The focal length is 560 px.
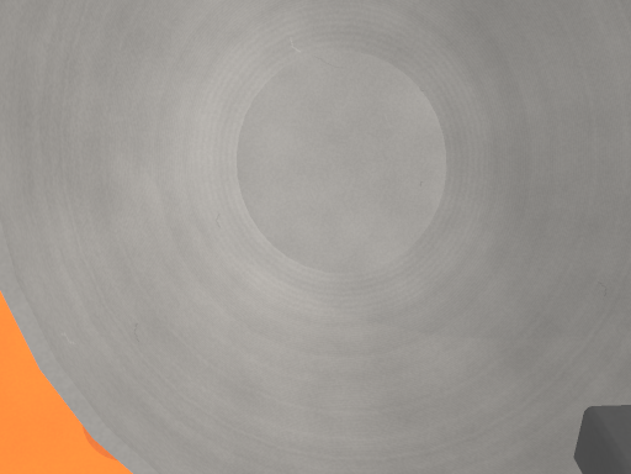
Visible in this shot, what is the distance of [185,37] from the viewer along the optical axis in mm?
153

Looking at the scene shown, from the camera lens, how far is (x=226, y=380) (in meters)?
0.146

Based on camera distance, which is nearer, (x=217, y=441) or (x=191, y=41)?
(x=217, y=441)

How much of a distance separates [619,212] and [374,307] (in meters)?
0.080

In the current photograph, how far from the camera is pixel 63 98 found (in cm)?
12.0

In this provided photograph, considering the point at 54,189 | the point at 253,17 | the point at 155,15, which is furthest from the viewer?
the point at 253,17

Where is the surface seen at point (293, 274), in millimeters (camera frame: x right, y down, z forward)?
(-7, 12, 178)

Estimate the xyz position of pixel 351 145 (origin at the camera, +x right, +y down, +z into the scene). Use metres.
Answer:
(0.012, -0.030, 0.182)

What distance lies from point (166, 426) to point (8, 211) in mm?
54

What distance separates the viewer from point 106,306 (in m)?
0.126

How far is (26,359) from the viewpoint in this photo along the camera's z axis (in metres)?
0.163

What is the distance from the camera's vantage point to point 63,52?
117mm

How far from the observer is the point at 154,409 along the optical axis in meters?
0.119

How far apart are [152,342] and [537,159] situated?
0.434ft

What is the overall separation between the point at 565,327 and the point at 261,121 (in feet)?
0.362

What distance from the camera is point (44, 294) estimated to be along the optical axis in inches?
4.06
